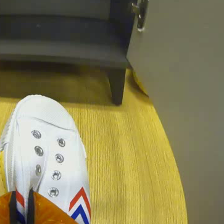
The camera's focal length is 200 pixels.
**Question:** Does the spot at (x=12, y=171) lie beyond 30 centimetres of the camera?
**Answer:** No

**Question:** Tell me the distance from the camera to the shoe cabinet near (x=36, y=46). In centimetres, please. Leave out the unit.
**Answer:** 34.7

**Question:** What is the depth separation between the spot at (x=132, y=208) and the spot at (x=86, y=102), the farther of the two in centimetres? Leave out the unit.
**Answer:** 14.6

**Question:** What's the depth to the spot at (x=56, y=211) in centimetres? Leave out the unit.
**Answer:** 11.1

